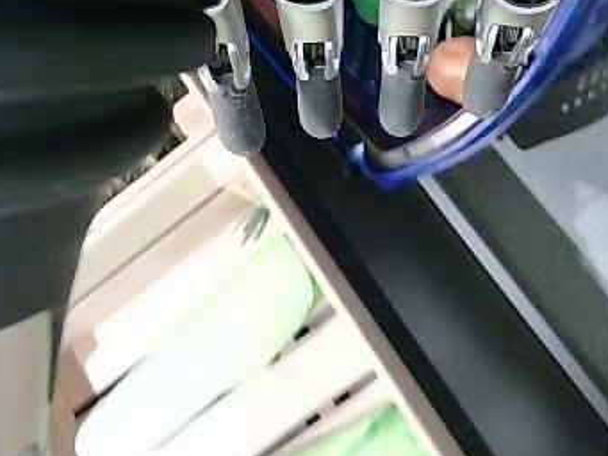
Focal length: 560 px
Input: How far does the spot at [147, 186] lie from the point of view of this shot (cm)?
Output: 47.3 cm
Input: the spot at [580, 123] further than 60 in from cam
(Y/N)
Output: N
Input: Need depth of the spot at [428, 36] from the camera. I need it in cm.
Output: 15.5 cm
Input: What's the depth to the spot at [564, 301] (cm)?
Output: 77.0 cm
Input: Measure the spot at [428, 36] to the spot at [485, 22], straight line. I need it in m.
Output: 0.018 m
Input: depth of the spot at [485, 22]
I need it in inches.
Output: 5.5 in
